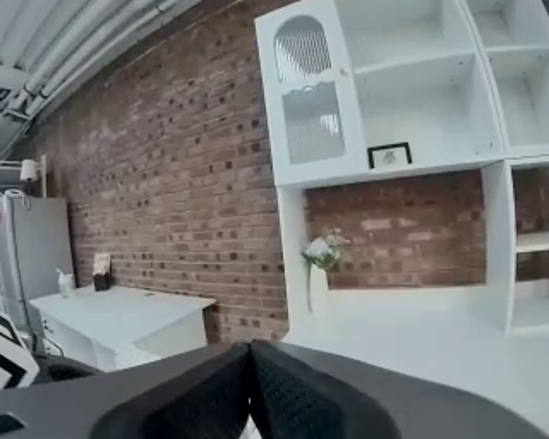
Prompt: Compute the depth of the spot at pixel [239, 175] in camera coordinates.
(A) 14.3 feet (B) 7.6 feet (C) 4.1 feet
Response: C

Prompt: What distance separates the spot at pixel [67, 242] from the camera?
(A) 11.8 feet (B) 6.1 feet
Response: B

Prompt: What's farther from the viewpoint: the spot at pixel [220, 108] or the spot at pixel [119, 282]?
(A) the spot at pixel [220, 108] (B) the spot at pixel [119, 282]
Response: B

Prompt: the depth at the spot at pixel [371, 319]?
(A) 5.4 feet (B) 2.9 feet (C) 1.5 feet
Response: B

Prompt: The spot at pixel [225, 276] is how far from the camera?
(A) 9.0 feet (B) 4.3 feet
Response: B

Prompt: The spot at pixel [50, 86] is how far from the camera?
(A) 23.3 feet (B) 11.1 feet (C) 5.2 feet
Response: C

